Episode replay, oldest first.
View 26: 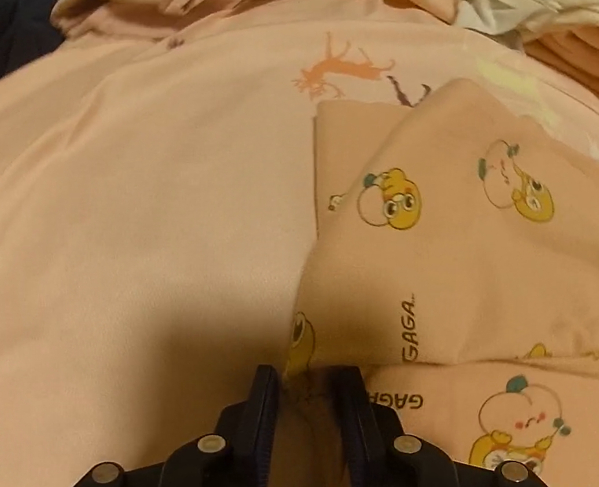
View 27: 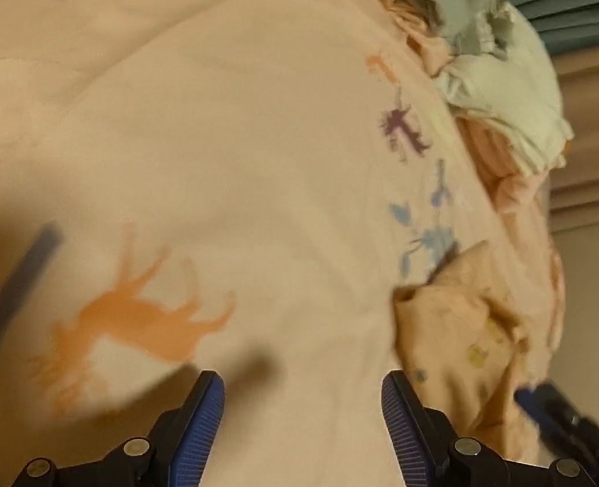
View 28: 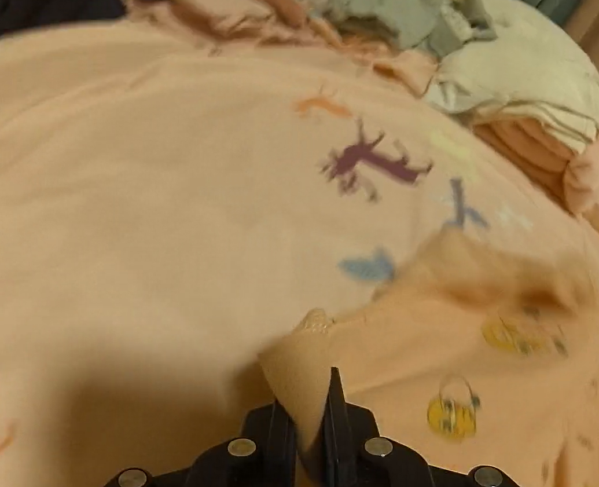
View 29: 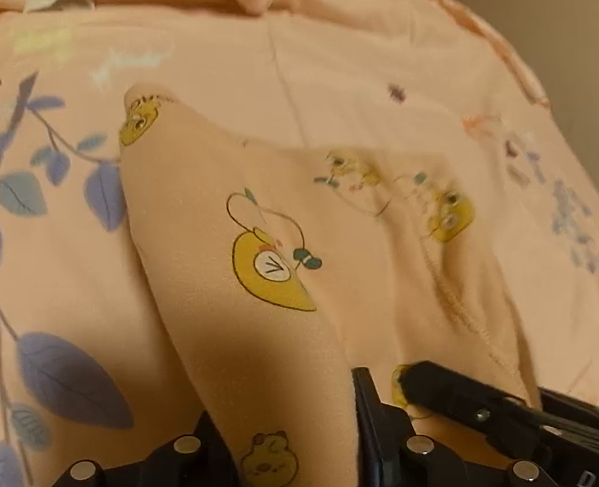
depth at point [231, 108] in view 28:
25.9 centimeters.
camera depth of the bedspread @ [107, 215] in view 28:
16.5 centimeters.
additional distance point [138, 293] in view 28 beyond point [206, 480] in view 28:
8.6 centimeters.
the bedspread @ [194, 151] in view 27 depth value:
14.9 centimeters.
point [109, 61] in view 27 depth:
12.4 centimeters.
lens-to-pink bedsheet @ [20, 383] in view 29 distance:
10.0 centimeters.
